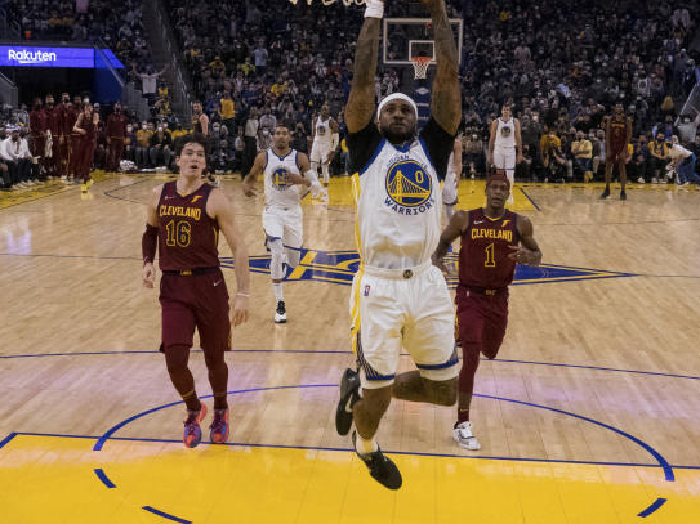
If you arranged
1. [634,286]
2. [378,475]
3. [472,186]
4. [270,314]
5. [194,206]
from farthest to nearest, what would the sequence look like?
1. [472,186]
2. [634,286]
3. [270,314]
4. [194,206]
5. [378,475]

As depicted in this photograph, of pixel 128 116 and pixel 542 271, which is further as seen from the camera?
pixel 128 116

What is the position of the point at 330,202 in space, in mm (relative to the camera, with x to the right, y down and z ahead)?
(-374, -1133, 20710)

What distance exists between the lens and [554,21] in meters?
32.3

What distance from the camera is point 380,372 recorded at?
4.89 m

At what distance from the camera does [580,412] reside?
298 inches

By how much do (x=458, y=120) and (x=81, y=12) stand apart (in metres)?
29.8

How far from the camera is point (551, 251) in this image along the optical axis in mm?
15037

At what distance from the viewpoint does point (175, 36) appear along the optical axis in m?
32.8

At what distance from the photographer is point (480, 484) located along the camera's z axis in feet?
20.0

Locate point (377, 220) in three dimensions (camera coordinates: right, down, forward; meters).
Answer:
(0.12, -0.18, 4.85)

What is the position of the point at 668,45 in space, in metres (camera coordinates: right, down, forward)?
(8.87, -6.04, 30.64)

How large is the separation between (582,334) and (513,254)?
11.8 feet

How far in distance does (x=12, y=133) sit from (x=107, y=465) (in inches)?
688

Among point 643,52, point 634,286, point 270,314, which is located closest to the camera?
point 270,314

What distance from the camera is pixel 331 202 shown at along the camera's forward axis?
20.7 metres

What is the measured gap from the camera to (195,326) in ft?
21.7

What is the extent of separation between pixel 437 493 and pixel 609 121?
626 inches

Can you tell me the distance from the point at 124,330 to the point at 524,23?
24.8 metres

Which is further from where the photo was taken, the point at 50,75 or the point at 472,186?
the point at 50,75

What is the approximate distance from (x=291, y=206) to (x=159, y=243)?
3.91m

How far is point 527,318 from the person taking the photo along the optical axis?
1073 centimetres

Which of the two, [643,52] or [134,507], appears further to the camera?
[643,52]
